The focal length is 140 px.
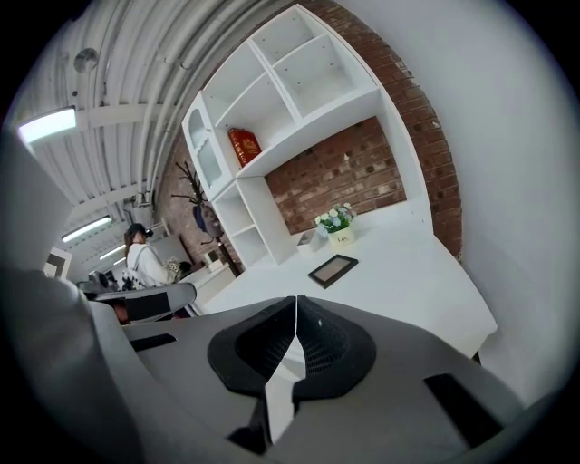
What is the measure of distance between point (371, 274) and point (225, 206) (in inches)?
34.45

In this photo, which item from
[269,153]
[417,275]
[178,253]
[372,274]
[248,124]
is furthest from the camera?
[178,253]

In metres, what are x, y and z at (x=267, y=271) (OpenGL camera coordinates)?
(-0.149, -0.208, -0.702)

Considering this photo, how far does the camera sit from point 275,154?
55.8cm

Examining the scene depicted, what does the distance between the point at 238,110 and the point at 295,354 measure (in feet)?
3.257

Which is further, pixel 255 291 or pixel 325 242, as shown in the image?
pixel 325 242

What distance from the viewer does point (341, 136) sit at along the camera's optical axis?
605 mm

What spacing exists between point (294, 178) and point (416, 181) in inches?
24.89

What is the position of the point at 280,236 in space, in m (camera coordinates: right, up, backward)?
(-0.091, -0.022, -0.802)

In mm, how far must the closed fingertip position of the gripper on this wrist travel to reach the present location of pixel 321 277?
357

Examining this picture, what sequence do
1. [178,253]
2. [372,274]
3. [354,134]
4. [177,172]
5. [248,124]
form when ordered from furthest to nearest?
[178,253] > [177,172] > [248,124] > [354,134] > [372,274]

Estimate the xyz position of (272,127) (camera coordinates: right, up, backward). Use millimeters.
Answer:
(-137, 610, -673)

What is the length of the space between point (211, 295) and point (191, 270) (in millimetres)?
1344

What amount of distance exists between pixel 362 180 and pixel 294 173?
39.5 centimetres

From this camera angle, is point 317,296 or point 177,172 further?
point 177,172

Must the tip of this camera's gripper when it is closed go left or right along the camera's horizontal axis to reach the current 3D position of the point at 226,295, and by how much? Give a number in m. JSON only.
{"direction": "left", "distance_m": 0.352}

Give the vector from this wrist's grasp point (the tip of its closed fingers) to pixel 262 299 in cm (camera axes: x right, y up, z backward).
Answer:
(-12.0, -20.1, -37.2)

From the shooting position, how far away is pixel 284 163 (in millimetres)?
798

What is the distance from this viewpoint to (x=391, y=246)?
0.426 meters

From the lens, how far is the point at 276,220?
0.808 m

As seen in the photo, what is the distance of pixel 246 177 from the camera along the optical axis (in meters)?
0.675

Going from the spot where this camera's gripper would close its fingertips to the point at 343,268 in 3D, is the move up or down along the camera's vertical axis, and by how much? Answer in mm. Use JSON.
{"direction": "down", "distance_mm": 67}

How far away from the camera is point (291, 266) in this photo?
63.8cm

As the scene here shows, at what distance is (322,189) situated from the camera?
76.6cm

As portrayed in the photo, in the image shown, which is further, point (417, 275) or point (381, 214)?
point (381, 214)

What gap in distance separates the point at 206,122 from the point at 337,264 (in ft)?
3.135

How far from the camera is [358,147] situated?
1.943 ft
